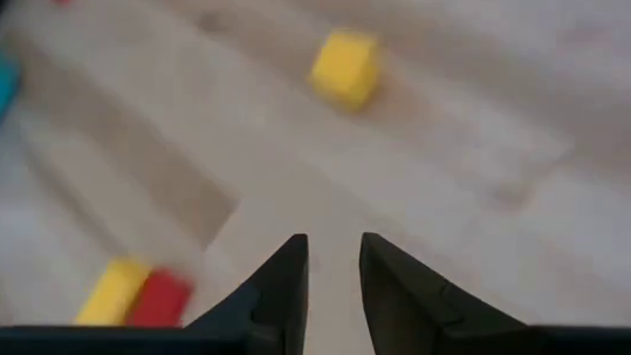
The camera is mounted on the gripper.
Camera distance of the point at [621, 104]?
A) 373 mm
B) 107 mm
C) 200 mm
C
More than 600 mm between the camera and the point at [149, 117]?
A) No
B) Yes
A
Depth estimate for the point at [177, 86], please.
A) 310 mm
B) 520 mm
A
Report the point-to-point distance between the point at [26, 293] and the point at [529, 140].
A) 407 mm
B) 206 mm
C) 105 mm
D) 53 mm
A
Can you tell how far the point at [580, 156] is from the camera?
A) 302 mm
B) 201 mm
B
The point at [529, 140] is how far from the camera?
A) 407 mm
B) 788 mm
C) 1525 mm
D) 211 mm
D
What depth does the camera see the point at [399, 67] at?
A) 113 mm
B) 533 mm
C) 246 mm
C
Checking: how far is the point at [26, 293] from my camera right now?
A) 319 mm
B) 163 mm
A
